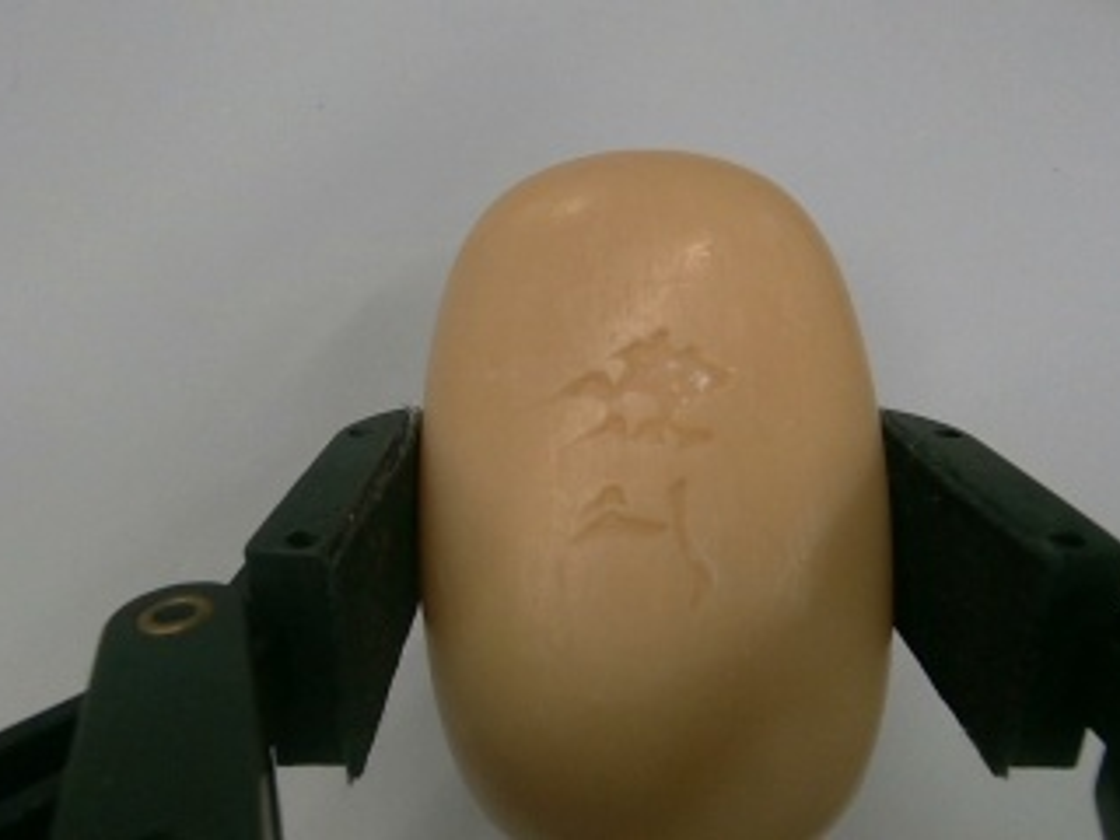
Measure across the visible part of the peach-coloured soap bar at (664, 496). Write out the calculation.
Real size ≈ 5.2 cm
Edges: (421, 496), (883, 496)
Size in pixels = 883 - 421 = 462 px
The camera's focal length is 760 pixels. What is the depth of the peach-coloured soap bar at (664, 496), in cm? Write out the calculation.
Distance from the camera = focal length · real size / size in pixels = 760 · 5.2 / 462 = 8.6 cm
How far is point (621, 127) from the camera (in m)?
0.178
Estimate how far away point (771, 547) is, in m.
0.078
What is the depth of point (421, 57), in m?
0.187
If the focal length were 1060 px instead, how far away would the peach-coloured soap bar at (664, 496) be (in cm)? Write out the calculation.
Distance from the camera = focal length · real size / size in pixels = 1060 · 5.2 / 462 = 11.9 cm
